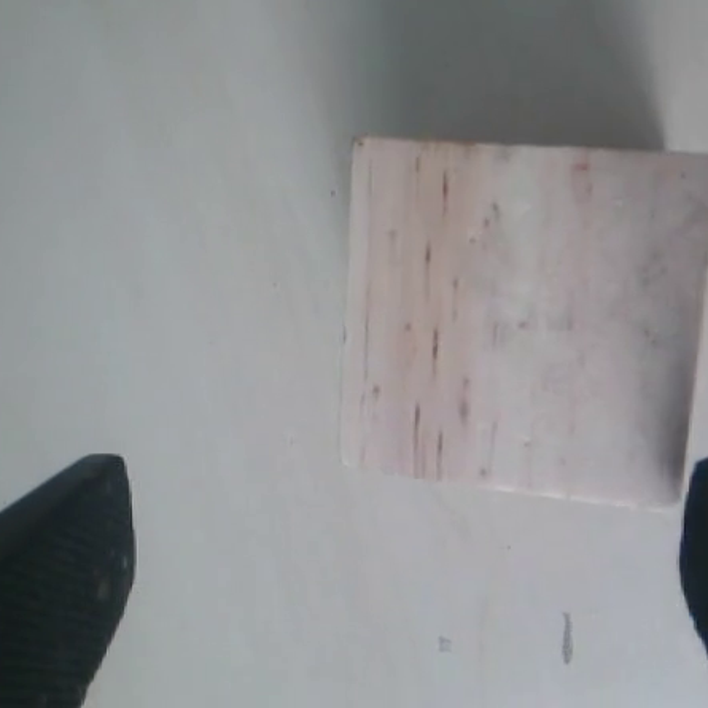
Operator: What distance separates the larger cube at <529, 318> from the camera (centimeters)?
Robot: approximately 13.2 centimeters
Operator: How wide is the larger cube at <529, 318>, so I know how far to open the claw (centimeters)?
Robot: approximately 6.0 centimeters
